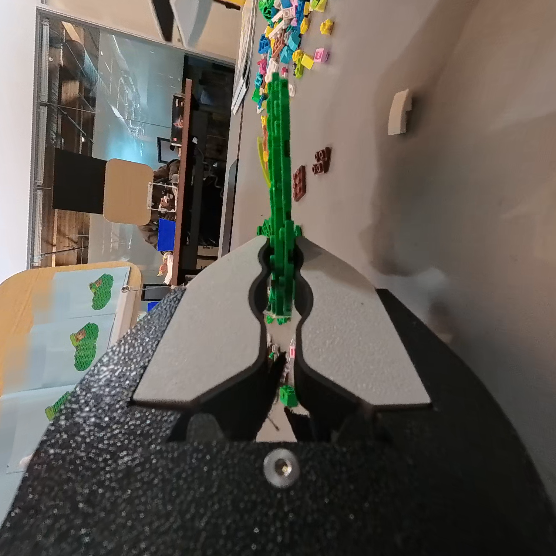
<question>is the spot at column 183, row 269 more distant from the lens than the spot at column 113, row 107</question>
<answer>No.</answer>
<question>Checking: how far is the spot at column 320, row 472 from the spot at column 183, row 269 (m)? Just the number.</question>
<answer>1.85</answer>
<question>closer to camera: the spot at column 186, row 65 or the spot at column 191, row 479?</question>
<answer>spot at column 191, row 479</answer>
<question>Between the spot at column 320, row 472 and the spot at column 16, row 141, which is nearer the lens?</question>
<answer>spot at column 320, row 472</answer>
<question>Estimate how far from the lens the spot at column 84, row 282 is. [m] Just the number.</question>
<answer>0.50</answer>
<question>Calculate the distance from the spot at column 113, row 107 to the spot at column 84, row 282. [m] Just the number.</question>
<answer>3.91</answer>
